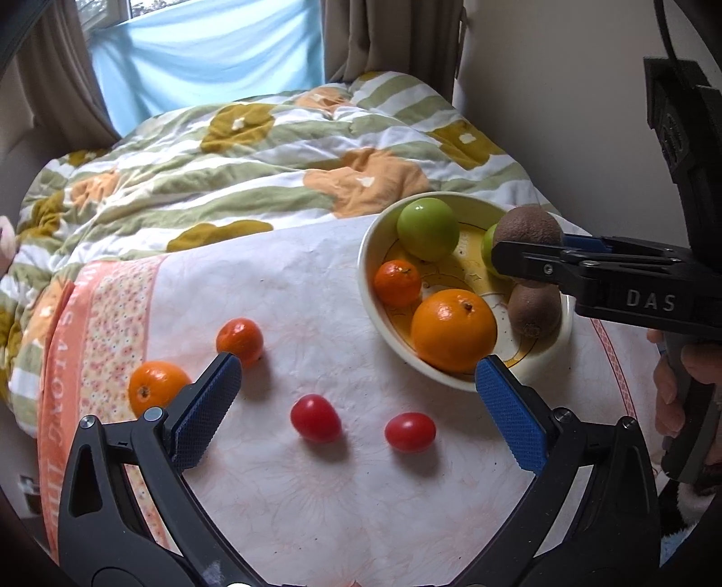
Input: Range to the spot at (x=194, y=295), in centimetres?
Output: 23.0cm
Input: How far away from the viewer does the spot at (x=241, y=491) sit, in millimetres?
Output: 140mm
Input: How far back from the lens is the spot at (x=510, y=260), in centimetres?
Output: 13.1cm
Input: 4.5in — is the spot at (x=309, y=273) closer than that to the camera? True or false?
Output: false
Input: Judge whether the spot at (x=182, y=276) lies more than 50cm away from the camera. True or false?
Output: false
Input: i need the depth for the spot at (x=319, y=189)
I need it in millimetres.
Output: 573mm
